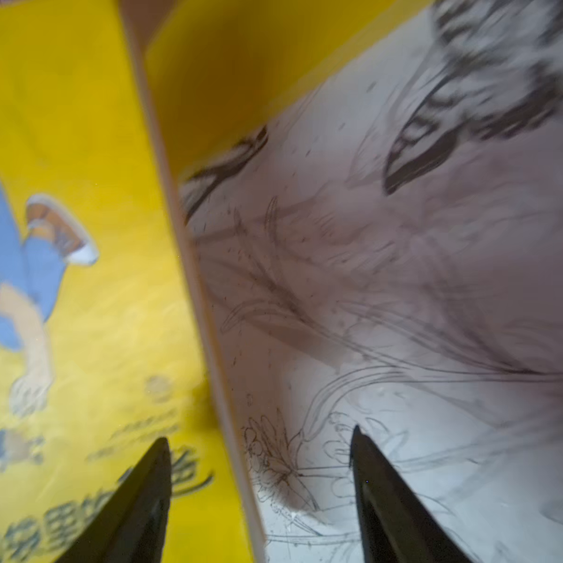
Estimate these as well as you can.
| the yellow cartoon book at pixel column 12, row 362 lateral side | left |
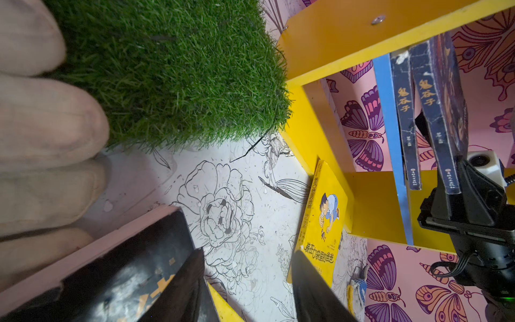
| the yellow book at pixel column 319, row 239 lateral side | right |
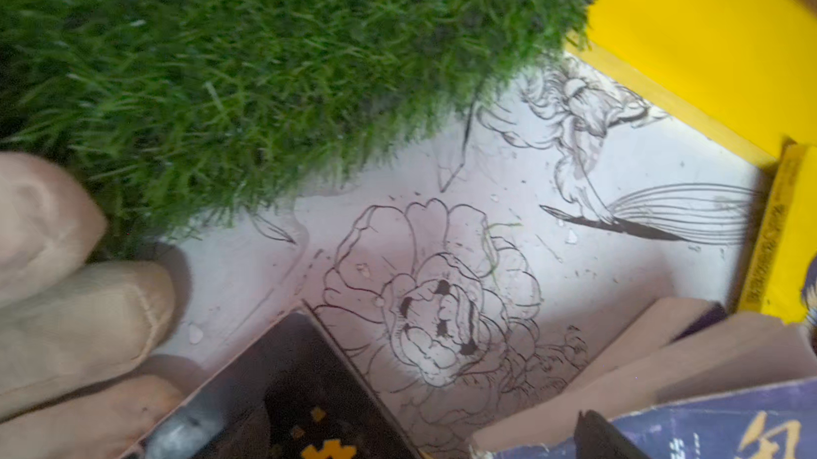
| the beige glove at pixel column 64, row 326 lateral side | left |
